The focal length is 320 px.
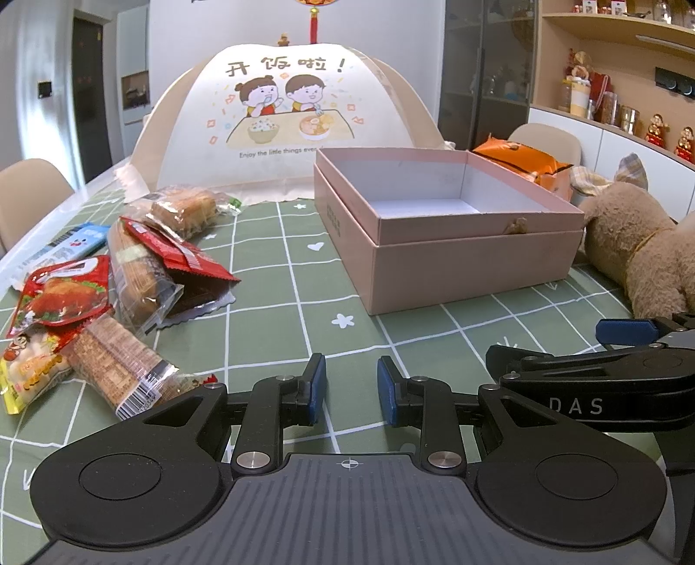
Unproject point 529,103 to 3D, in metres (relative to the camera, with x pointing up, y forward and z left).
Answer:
(0.841, 1.141, -0.828)

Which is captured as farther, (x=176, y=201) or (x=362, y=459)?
(x=176, y=201)

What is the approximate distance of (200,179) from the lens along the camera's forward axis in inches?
14.72

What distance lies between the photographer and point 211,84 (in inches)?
14.39

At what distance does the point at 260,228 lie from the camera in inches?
12.42

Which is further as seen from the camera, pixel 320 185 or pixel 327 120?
pixel 327 120

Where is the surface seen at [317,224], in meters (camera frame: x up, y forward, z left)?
(0.064, 0.326, 0.031)

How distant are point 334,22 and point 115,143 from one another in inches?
122.50

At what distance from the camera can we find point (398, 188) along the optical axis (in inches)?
14.72

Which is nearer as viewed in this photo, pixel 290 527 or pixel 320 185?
pixel 290 527

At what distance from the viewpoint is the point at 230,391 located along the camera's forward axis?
0.517 feet

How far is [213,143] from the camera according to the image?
373 mm

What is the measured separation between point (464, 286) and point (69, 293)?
12.01 inches

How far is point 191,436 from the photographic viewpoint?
0.063m

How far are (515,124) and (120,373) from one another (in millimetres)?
1681

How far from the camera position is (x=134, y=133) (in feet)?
9.849

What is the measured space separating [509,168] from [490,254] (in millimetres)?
258

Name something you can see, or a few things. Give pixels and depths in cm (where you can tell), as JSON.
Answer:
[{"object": "clear-wrapped bun", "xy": [185, 208]}, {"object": "torn red foil wrapper", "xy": [182, 257], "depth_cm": 21.0}, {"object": "open pink cardboard box", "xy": [439, 230], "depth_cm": 19.1}, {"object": "yellow packet", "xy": [26, 370]}, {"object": "green grid-patterned table", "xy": [269, 330], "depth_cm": 19.8}, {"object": "clear-wrapped brown wafer bar", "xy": [117, 363]}]
